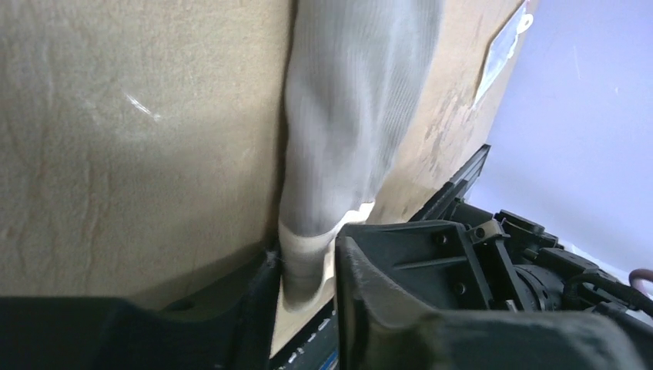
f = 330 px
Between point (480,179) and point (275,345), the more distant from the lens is point (480,179).
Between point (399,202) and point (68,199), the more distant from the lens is point (399,202).
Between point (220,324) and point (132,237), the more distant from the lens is point (132,237).
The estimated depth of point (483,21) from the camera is 30.7 centimeters.
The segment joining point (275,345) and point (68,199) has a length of 15.2 centimeters.
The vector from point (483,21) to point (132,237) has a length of 33.9 centimeters.
